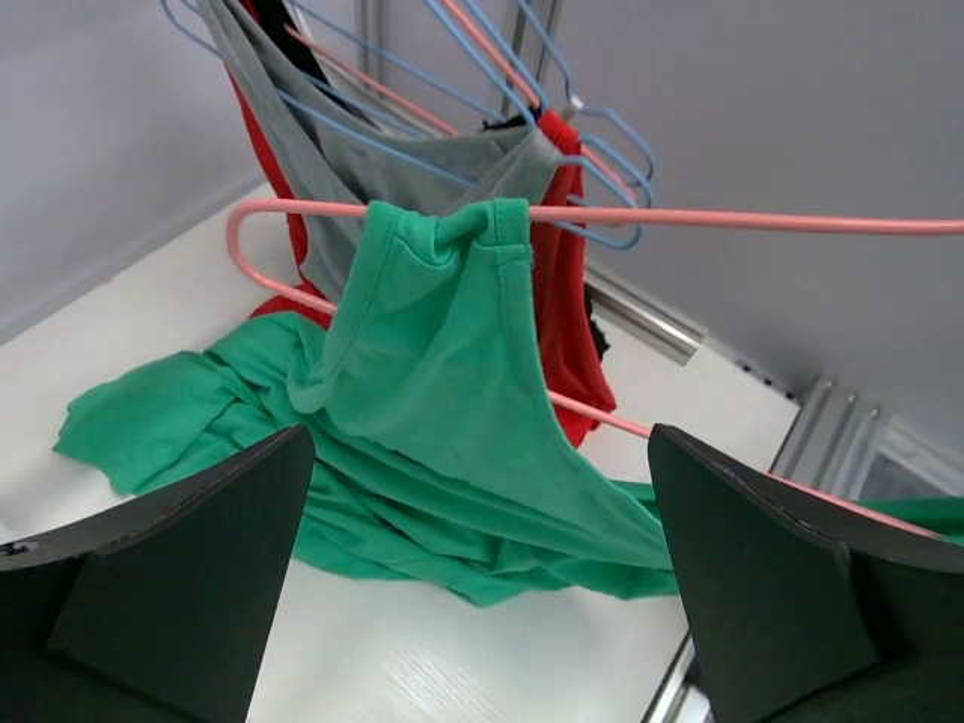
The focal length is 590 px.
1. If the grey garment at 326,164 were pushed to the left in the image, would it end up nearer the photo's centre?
no
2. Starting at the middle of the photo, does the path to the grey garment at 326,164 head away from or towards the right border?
away from
